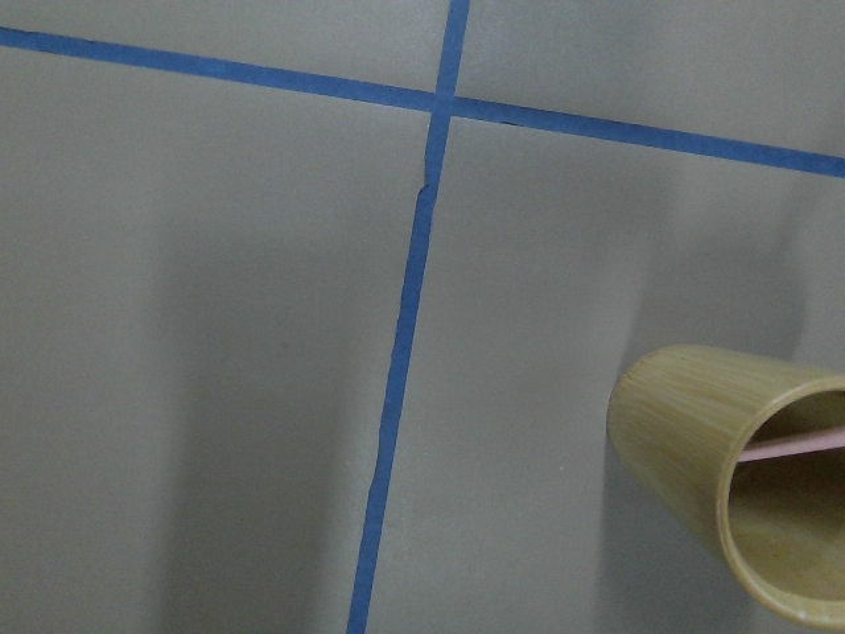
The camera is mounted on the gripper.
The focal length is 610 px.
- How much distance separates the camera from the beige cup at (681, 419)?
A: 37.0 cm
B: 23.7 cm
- B
